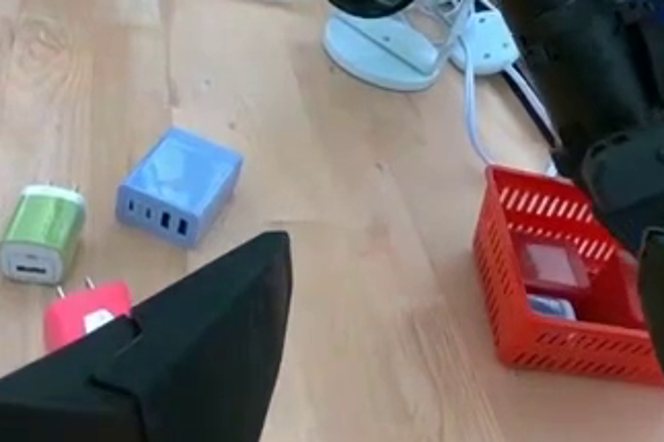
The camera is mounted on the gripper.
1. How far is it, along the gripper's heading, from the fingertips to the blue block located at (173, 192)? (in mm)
Close to 205 mm.
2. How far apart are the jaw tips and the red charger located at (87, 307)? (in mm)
It's 207 mm.
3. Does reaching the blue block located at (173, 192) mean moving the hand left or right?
That's left.
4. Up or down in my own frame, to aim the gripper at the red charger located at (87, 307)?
You'd move down.
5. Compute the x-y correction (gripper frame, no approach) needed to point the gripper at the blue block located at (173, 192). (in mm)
It's 124 mm left and 85 mm down in the gripper's frame.
